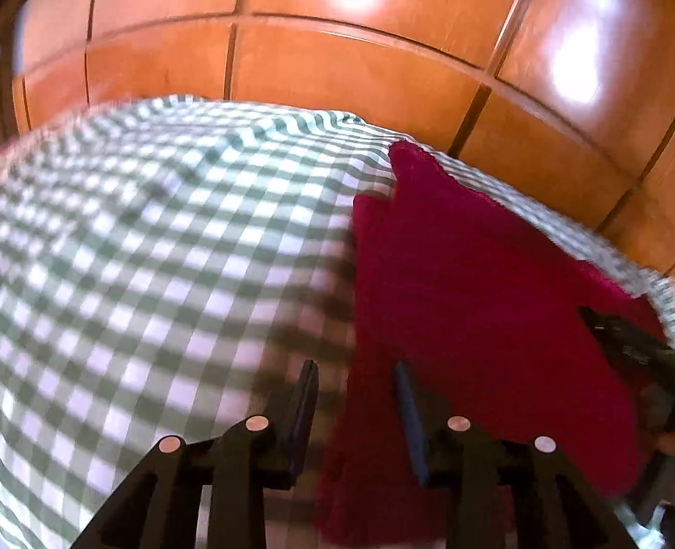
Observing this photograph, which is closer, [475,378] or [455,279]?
[475,378]

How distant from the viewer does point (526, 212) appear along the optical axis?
31.6 cm

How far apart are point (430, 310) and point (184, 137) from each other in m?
0.29

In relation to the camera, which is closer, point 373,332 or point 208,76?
point 373,332

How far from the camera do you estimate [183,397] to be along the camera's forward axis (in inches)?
4.71

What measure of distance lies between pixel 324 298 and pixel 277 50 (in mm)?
411

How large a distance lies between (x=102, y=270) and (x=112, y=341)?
5.8cm

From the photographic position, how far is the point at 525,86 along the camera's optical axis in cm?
31.2

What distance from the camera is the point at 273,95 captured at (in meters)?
0.41

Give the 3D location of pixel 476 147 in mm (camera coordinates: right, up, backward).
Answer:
(223, 213, -412)

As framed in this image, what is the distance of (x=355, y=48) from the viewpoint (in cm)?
33.8

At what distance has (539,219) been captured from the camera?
1.043 ft

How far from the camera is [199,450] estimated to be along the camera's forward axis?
2.62 inches

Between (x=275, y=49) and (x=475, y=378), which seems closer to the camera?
(x=475, y=378)

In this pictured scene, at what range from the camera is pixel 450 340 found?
15.1 centimetres

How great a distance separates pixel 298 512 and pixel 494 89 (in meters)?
0.52

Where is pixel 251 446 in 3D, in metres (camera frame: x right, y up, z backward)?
(-0.023, -0.044, -0.065)
